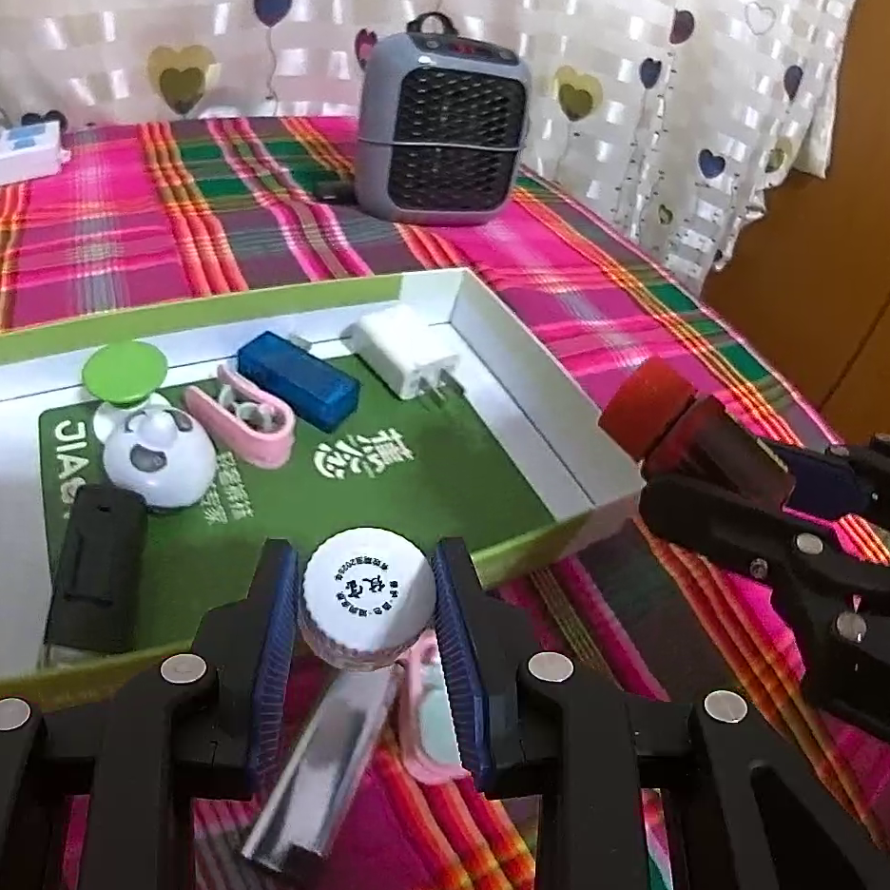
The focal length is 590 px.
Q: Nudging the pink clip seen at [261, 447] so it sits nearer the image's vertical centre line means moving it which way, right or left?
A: Right
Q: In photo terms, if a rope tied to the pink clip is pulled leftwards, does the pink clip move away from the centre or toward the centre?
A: Away from the centre
